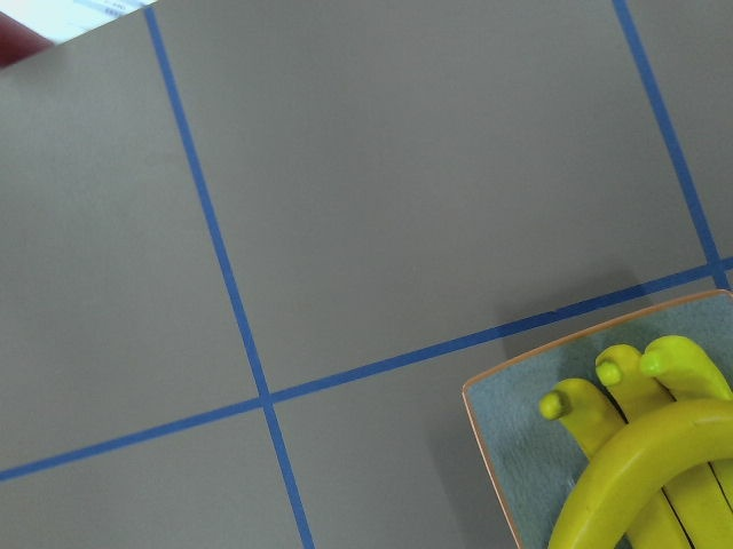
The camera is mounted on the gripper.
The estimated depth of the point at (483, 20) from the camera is 0.463 metres.
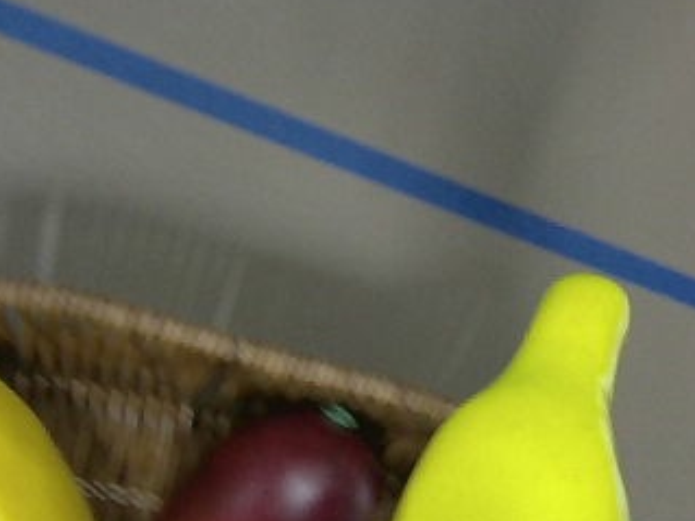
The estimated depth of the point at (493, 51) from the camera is 0.349 metres.
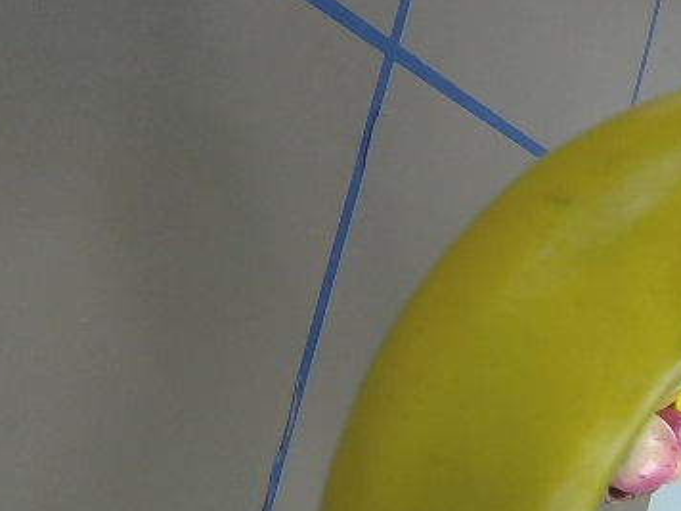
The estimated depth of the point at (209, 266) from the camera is 0.449 metres.
